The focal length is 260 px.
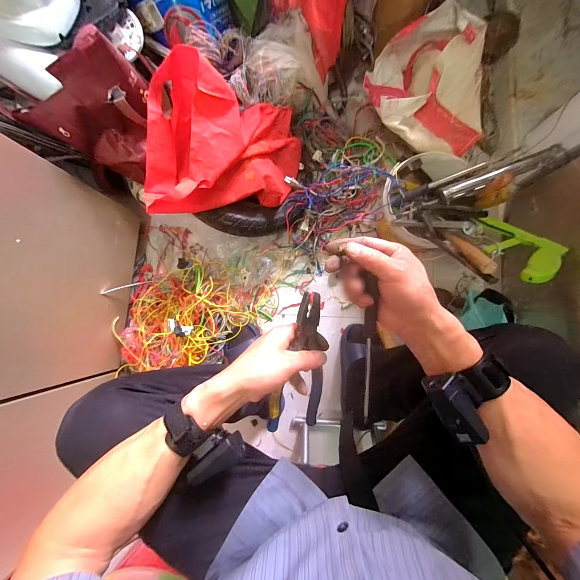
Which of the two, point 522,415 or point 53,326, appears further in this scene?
point 53,326

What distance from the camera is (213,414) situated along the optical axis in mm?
298

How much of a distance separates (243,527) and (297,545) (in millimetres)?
115

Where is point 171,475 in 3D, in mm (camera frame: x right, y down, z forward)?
(-134, 209, 288)

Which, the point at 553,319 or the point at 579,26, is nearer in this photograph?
the point at 553,319

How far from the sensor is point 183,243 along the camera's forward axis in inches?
30.53

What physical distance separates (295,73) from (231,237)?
0.457m

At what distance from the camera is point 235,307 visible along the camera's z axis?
761 millimetres

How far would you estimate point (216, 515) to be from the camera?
345mm

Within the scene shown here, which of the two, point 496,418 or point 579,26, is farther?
point 579,26

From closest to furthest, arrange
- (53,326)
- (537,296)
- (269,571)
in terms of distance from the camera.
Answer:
(269,571) < (537,296) < (53,326)

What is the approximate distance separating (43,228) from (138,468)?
1.771ft

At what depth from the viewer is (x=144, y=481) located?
0.888 ft

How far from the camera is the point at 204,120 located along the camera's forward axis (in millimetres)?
489

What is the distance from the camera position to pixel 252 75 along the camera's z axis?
0.664 m

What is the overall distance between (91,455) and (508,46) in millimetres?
1308

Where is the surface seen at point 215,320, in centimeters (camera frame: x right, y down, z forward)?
(-21.2, 8.5, 72.5)

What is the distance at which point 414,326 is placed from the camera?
0.925 ft

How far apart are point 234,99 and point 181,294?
495mm

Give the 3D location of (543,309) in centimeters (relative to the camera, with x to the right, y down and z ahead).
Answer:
(50.8, 3.9, 51.2)

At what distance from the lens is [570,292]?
451mm

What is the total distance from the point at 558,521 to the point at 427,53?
0.974 metres

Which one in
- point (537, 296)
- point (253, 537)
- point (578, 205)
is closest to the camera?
point (253, 537)
